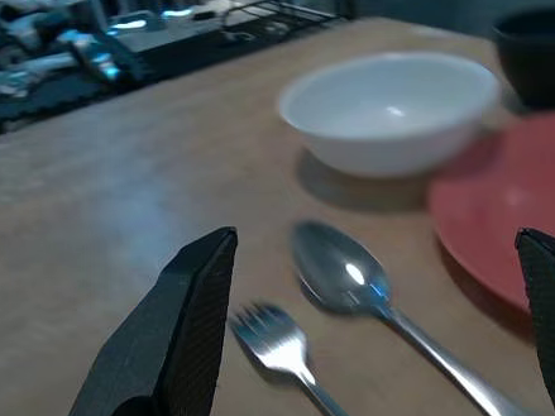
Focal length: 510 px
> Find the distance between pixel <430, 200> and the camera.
It's 0.27 metres away.
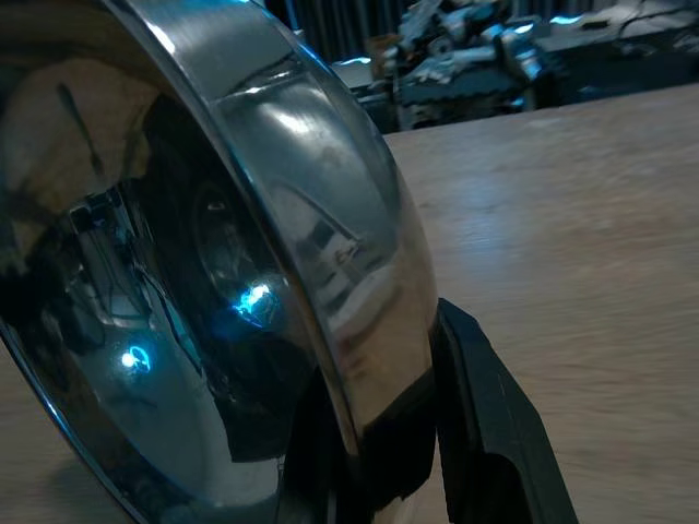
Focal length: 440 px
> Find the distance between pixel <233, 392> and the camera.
It's 0.17 metres away.
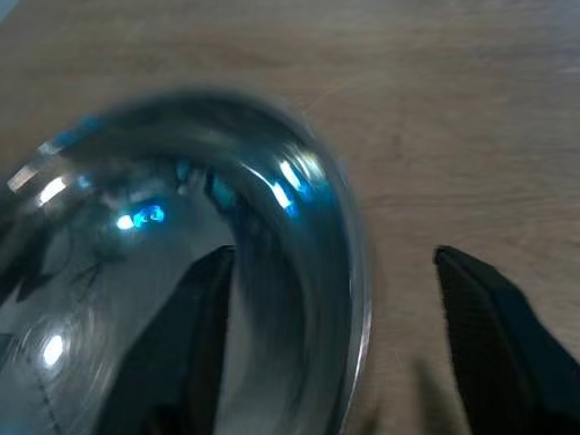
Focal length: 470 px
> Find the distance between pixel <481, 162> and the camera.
It's 0.16 metres away.
